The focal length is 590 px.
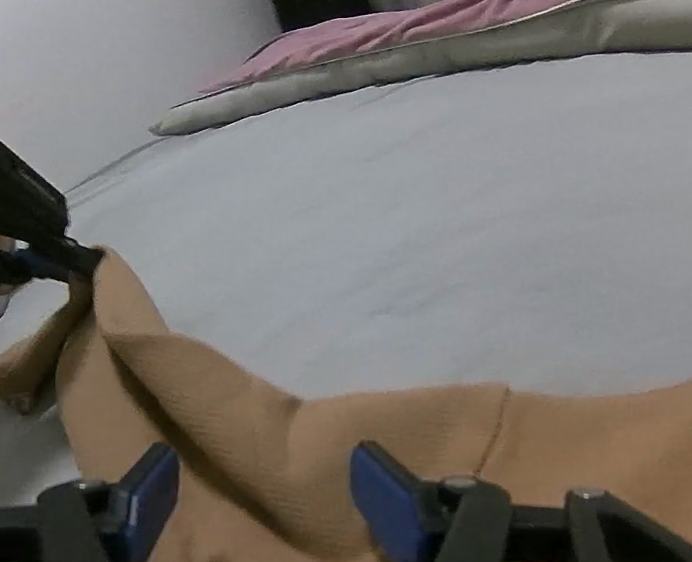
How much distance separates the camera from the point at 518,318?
0.828 ft

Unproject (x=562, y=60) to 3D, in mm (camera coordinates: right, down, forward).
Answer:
(297, -297, 715)

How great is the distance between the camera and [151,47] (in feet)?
6.261

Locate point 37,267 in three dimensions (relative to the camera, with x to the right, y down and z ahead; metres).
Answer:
(-0.180, -0.010, 0.310)

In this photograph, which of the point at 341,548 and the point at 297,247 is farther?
the point at 297,247

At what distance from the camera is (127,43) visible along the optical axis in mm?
1831

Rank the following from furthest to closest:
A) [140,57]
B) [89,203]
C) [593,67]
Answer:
1. [140,57]
2. [89,203]
3. [593,67]

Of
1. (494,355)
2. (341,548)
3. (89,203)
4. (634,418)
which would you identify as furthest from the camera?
(89,203)

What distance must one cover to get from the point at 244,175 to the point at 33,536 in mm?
609

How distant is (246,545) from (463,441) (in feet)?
0.234

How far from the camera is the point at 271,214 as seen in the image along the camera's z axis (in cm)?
49.8

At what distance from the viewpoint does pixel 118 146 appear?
5.977 ft

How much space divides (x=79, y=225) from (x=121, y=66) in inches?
51.33

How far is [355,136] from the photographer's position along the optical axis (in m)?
0.661

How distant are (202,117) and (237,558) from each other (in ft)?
3.795

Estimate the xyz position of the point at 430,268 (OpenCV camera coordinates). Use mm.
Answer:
(46, -7, 319)

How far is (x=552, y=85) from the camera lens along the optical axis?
60.2cm

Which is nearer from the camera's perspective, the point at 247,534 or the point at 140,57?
the point at 247,534

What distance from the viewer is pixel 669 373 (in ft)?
0.622

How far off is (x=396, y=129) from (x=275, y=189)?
0.511 ft

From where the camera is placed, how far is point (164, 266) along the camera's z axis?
47.2cm

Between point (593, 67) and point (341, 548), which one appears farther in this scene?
point (593, 67)

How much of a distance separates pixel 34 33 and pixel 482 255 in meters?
1.826
